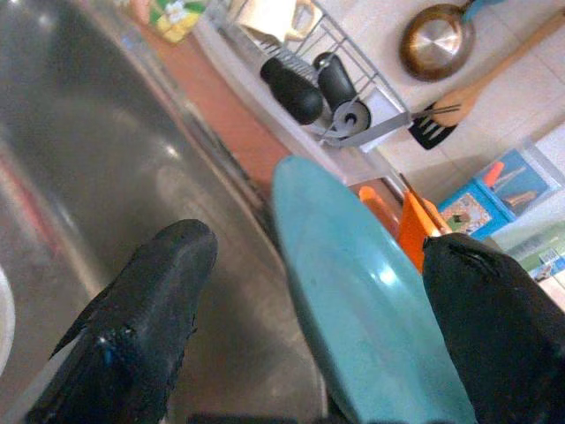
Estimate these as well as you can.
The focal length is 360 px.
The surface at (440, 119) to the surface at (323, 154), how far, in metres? I get 0.416 m.
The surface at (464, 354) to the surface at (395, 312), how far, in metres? I get 0.192 m.
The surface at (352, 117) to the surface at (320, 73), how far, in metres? I get 0.116 m.
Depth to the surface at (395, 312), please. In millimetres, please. 264 mm.
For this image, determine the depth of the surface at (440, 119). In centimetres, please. Approximately 70.0 cm.
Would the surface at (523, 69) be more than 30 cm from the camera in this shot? yep
